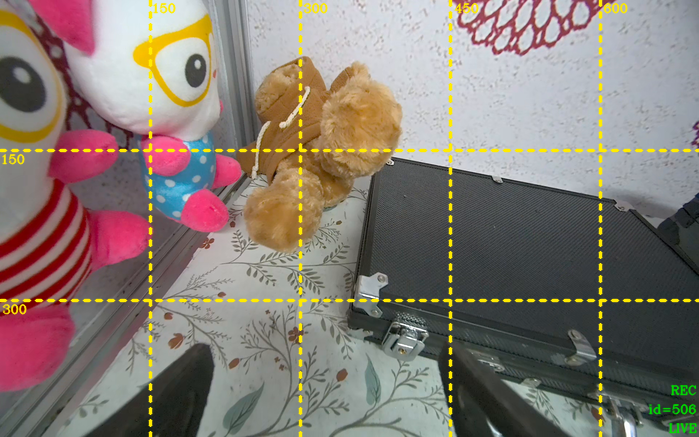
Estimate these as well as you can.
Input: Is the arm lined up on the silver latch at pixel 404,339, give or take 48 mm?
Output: No
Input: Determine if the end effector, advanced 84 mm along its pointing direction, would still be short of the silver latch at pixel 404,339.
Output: No
